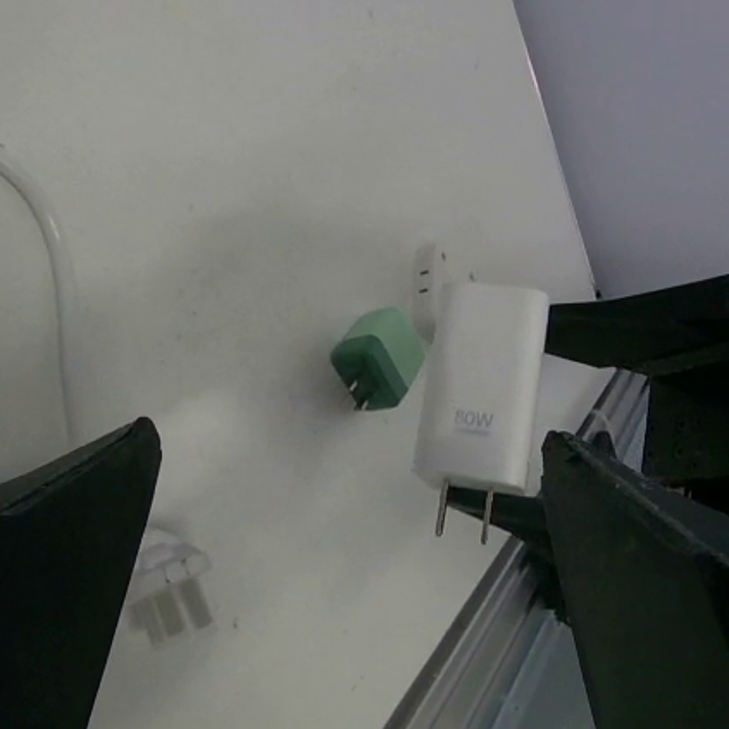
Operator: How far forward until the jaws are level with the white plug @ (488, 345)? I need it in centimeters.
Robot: 4.2
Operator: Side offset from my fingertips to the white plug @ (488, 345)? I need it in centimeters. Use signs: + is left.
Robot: -3.7
